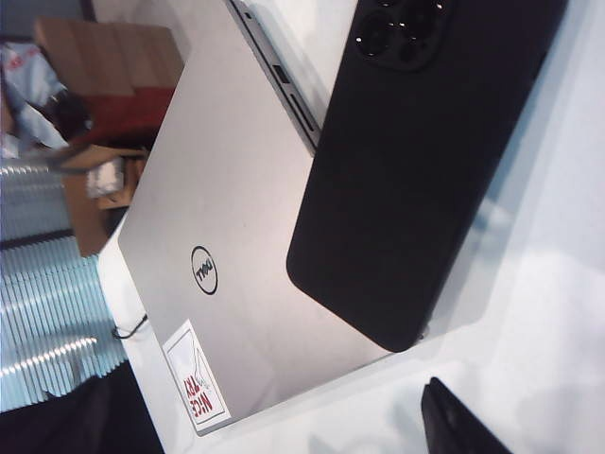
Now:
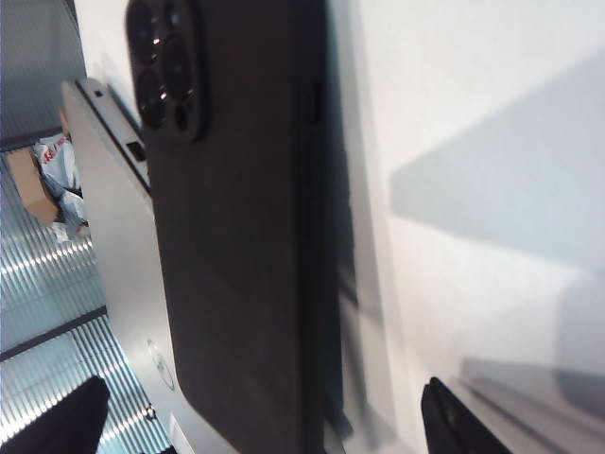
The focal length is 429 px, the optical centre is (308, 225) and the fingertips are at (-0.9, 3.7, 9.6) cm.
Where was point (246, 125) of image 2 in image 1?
[473, 70]
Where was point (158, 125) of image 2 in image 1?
[376, 53]
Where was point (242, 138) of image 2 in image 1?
[465, 78]
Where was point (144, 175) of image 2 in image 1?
[289, 94]
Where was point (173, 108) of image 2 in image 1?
[400, 44]
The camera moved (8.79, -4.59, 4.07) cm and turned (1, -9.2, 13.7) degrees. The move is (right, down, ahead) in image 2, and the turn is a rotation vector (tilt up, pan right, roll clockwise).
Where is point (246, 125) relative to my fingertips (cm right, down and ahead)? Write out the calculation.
Match in image 1: (473, 70)
Lens distortion: small
With the camera's turn undone = (473, 70) rotated by (-1, 9.2, -13.7) degrees = (511, 22)
Parallax in x = 511 - 246 = 265 px
Pixels from centre = 511 - 308 = 203 px
Depth = (focal length × move right - pixels from centre × move ahead) / parallax = (429 × 8.79 - 203 × 4.07) / 265 = (3770.91 - 826.21) / 265 = 2944.7 / 265 = 11.1 cm
Right of the camera = (x - centre x) × depth / focal length = (246 - 308) × 11.1 / 429 = -1.6 cm
Down from the camera = (y - centre y) × depth / focal length = (125 - 225) × 11.1 / 429 = -2.6 cm
From the fingertips = (right, down, depth) - fingertips = (-1.6, -2.6, 11.1) - (-0.9, 3.7, 9.6) = (-0.7, -6.3, 1.5) cm
Between the fingers? no
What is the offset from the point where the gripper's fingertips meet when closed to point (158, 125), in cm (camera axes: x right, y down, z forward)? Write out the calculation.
Match in image 1: (376, 53)
Lens distortion: small
With the camera's turn undone = (376, 53) rotated by (-1, 9.2, -13.7) degrees = (404, 37)
Parallax in x = 404 - 158 = 246 px
Pixels from centre = 404 - 308 = 96 px
Depth = (focal length × move right - pixels from centre × move ahead) / parallax = (429 × 8.79 - 96 × 4.07) / 246 = (3770.91 - 390.72) / 246 = 3380.19 / 246 = 13.7 cm
Right of the camera = (x - centre x) × depth / focal length = (158 - 308) × 13.7 / 429 = -4.8 cm
Down from the camera = (y - centre y) × depth / focal length = (125 - 225) × 13.7 / 429 = -3.2 cm
From the fingertips = (right, down, depth) - fingertips = (-4.8, -3.2, 13.7) - (-0.9, 3.7, 9.6) = (-3.9, -6.9, 4.1) cm
Between the fingers? no
